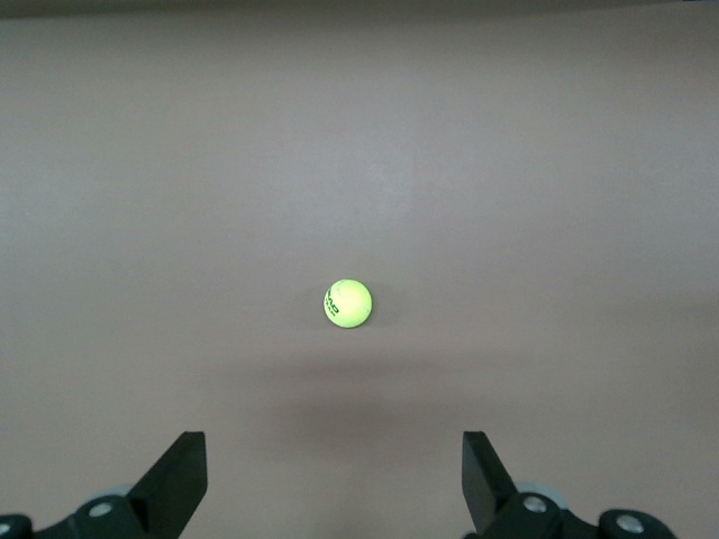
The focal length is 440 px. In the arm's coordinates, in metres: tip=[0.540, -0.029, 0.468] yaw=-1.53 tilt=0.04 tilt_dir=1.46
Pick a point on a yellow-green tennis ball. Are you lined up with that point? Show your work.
Yellow-green tennis ball: at (348, 300)
Where the gripper would land: (369, 292)
Offset right in the picture ≈ -0.027 m
Offset up in the picture ≈ -0.006 m
Picture right, in the arm's axes = (cos(yaw), sin(yaw)) = (cos(-1.53), sin(-1.53)) = (0.041, -0.999)
Picture up, in the arm's axes = (-sin(yaw), cos(yaw)) = (0.999, 0.041)
Move = offset right × picture right + offset up × picture up = -0.027 × (0.041, -0.999) + (-0.006) × (0.999, 0.041) = (-0.007, 0.027) m
Goal = tip + move = (0.540, -0.029) + (-0.007, 0.027) = (0.533, -0.002) m
Distance to move = √((-0.007)² + 0.027²) = 0.028 m
Lined up (within 0.02 m)? 0.028 ≥ 0.02, so no
